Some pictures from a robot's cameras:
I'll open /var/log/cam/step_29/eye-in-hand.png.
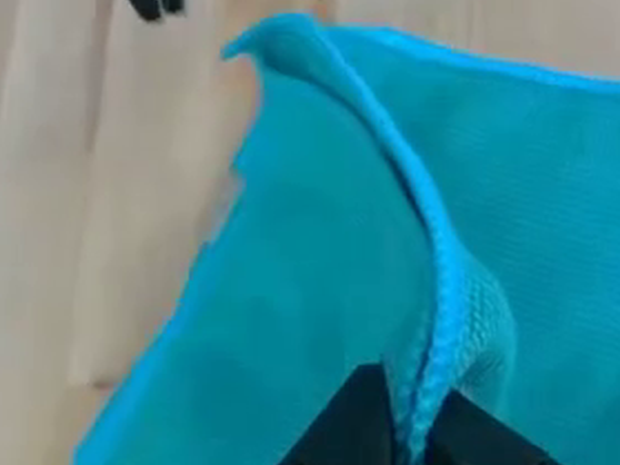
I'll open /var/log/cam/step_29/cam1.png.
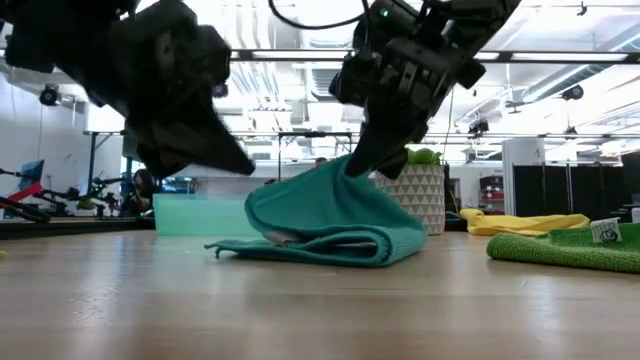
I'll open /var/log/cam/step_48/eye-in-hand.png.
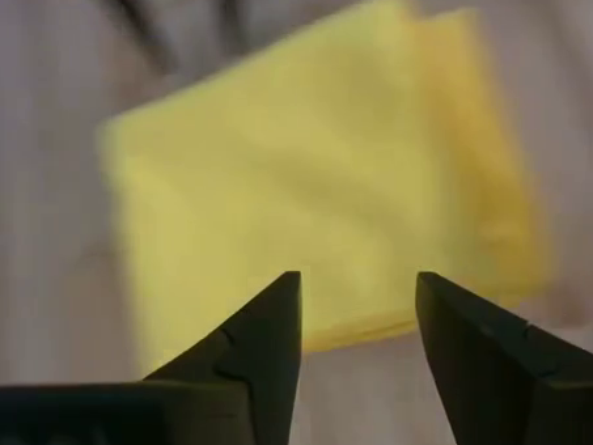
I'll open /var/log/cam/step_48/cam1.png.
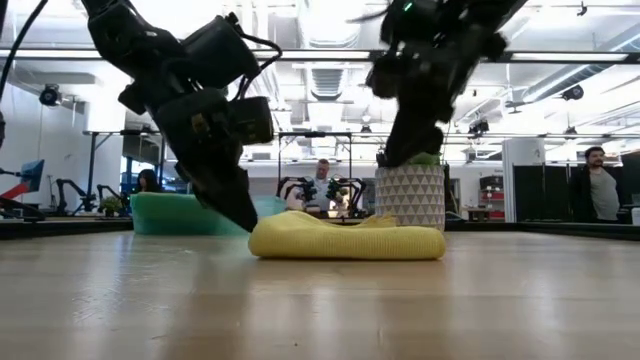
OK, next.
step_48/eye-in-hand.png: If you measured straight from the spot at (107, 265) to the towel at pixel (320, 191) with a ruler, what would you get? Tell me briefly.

Estimated: 0.138 m.

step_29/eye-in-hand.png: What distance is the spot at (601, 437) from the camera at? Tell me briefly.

0.153 m.

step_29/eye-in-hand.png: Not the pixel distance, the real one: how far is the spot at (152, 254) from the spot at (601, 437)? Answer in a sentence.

It comes to 0.138 m.

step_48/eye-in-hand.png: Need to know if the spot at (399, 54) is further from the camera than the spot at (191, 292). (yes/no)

no

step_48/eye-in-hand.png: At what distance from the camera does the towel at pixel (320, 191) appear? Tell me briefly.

Depth: 0.205 m.

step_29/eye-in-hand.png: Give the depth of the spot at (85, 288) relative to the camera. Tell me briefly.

Estimated at 0.230 m.

